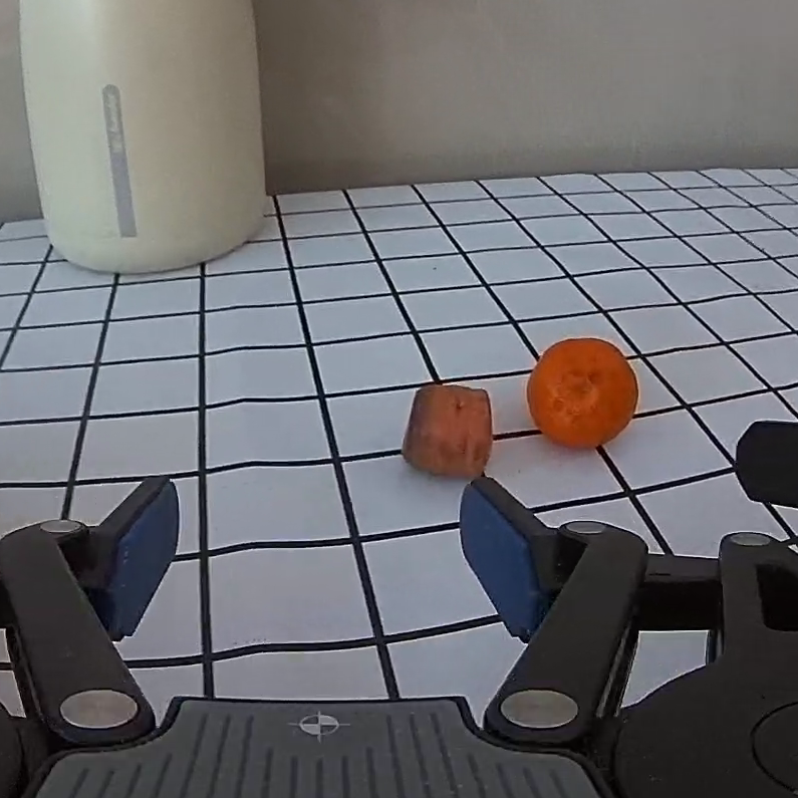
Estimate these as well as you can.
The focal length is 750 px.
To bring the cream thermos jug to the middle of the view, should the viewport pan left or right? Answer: left
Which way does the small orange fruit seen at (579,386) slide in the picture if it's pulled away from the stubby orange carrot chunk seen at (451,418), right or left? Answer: right
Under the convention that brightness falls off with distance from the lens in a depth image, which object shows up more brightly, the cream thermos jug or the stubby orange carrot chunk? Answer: the stubby orange carrot chunk
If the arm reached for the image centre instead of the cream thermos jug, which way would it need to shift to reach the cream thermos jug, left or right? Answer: left
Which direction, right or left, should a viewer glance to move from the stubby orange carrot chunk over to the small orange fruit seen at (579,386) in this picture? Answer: right
